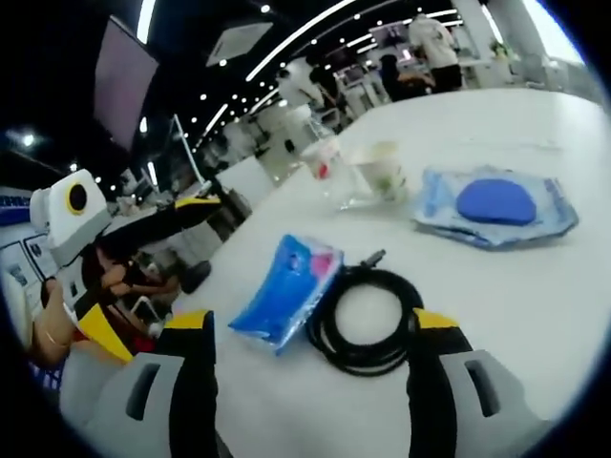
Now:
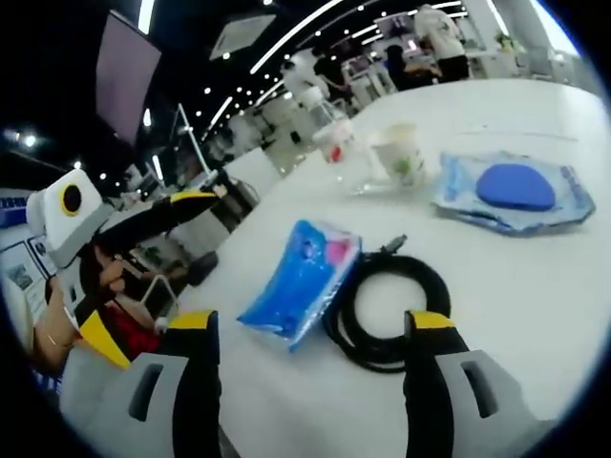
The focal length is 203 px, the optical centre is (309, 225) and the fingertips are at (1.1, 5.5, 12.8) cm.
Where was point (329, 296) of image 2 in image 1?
[311, 305]
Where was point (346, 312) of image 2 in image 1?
[327, 321]
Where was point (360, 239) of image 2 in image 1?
[341, 254]
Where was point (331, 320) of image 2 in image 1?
[314, 328]
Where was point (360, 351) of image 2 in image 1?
[340, 356]
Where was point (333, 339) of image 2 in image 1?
[315, 345]
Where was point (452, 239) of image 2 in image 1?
[429, 253]
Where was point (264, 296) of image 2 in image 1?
[254, 304]
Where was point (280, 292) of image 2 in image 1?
[268, 300]
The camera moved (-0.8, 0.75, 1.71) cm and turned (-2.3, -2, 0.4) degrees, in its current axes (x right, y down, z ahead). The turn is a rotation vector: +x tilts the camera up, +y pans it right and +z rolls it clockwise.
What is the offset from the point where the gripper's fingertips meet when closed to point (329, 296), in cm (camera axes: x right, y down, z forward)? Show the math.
Same point in image 1: (311, 305)
Lens distortion: too large to triangulate
Depth by eye ≈ 16.4 cm
Right of the camera ≈ 1.6 cm
Down from the camera ≈ 6.0 cm
From the fingertips = (right, down, depth) - fingertips = (1.6, 6.0, 16.4) - (1.1, 5.5, 12.8) = (0.5, 0.5, 3.6) cm
If I closed now, would that point be between the fingertips? no
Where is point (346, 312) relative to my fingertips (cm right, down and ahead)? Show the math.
Same point in image 1: (327, 321)
Lens distortion: small
Corrected for the turn = (327, 321) rotated by (2.3, 2, -0.4) degrees = (334, 311)
Shift in x = 334 - 346 = -12 px
Pixels from centre = 334 - 309 = 25 px
Depth = (focal length · move right - pixels from centre · move ahead) / shift = (203 · (-0.8) - 25 · 1.71) / (-12) = (-162.4 - 42.75) / (-12) = -205.15 / (-12) = 17.1 cm
Right of the camera ≈ 3.3 cm
Down from the camera ≈ 8.0 cm
From the fingertips = (right, down, depth) - fingertips = (3.3, 8.0, 17.1) - (1.1, 5.5, 12.8) = (2.2, 2.5, 4.3) cm
If I closed now, would that point be between the fingertips? no
